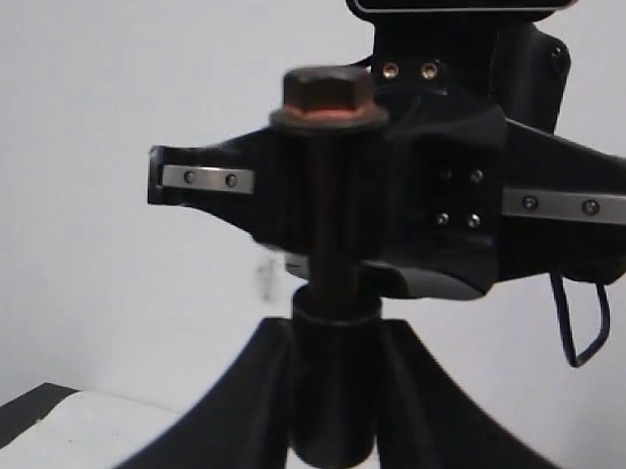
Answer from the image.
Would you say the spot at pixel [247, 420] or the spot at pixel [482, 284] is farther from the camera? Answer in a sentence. In this photo, of the spot at pixel [247, 420] and the spot at pixel [482, 284], the more distant one is the spot at pixel [482, 284].
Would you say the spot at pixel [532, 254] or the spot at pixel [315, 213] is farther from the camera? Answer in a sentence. In this photo, of the spot at pixel [532, 254] and the spot at pixel [315, 213], the more distant one is the spot at pixel [532, 254].
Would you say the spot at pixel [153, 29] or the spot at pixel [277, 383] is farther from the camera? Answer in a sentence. In this photo, of the spot at pixel [153, 29] and the spot at pixel [277, 383], the more distant one is the spot at pixel [153, 29].
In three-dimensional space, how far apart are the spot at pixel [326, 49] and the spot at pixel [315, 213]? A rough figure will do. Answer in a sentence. The 3D distance between the spot at pixel [326, 49] and the spot at pixel [315, 213] comes to 0.57 metres.
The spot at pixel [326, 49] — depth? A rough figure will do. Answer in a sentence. The image puts the spot at pixel [326, 49] at a depth of 0.63 metres.
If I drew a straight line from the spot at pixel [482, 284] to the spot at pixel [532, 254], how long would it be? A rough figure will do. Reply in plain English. Straight-line distance, the spot at pixel [482, 284] to the spot at pixel [532, 254]: 0.02 metres.
